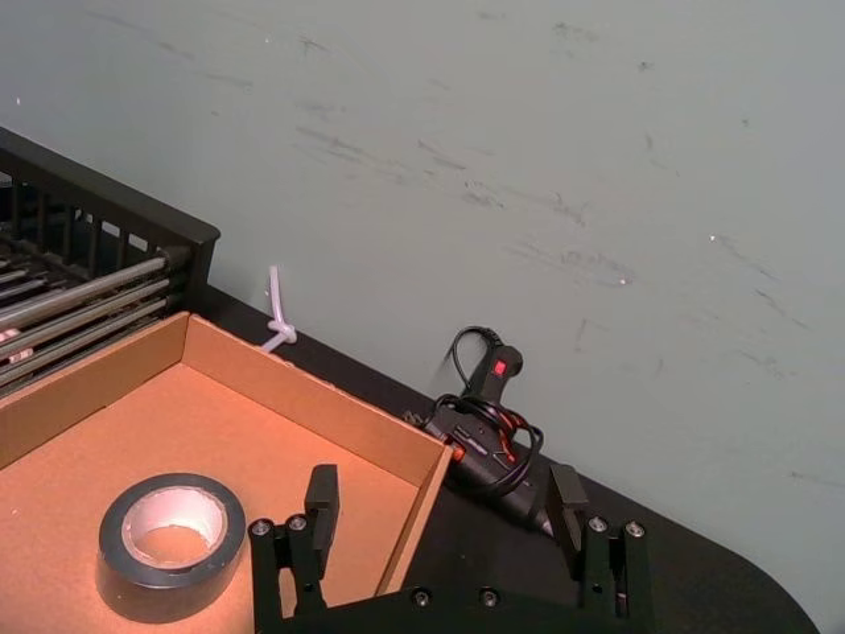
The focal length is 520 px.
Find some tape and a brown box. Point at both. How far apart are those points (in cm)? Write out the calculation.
Tape: pixel (153, 580), depth ≈ 20.6 cm
Brown box: pixel (180, 396), depth ≈ 33.3 cm
Gap across the image ≈ 7.5 cm
Depth gap = 33.3 − 20.6 = 12.7 cm
Distance = √(gap across the image² + depth gap²) = √(7.5² + 12.7²) = 14.7 cm
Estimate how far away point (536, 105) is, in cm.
34.7
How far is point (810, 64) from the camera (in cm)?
29.9
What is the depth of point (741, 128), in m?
0.319
